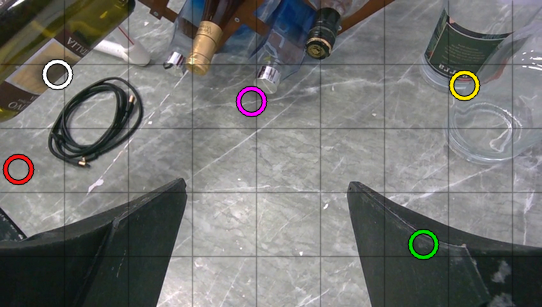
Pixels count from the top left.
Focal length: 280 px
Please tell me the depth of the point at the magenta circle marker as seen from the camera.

45.8 centimeters

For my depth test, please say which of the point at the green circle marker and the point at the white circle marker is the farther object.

The point at the white circle marker

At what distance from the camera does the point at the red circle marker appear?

49.6 centimeters

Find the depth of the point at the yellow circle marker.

37.5 centimeters

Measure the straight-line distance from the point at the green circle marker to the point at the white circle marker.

36.4 centimeters

